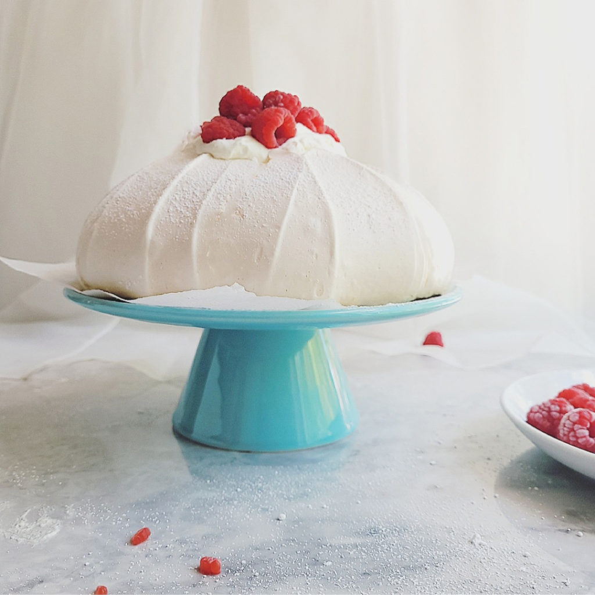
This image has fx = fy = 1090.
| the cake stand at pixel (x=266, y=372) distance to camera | 68.9 centimeters. |
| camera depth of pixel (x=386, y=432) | 73.0 centimeters. |
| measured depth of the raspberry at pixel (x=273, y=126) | 67.5 centimeters. |
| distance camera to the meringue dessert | 62.3 centimeters. |
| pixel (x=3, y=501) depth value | 61.3 centimeters. |
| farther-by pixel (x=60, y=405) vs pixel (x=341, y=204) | 13.7 centimeters. |
